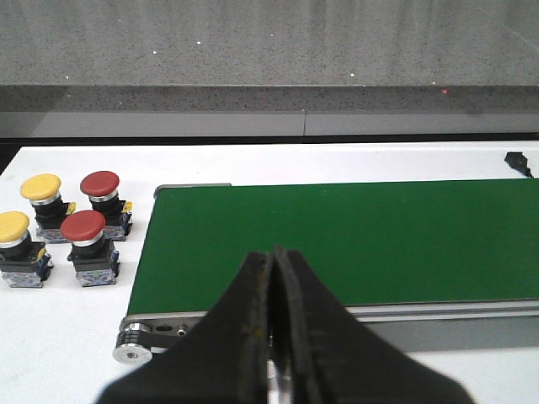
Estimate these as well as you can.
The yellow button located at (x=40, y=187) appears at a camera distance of 0.421 m.
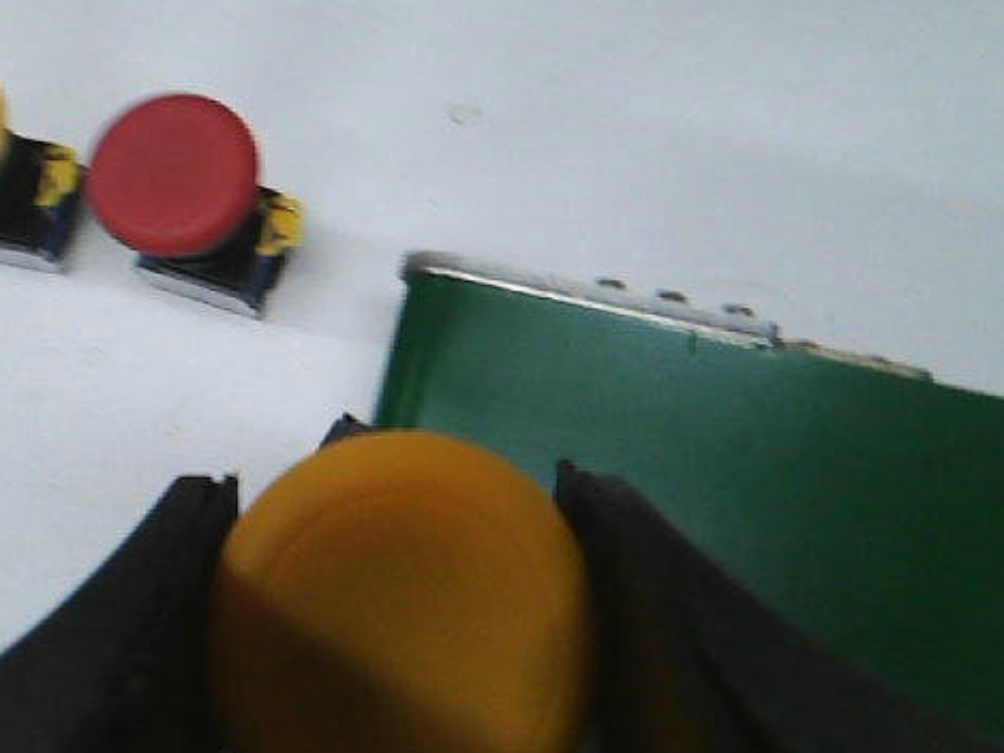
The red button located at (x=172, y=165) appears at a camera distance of 0.235 m.
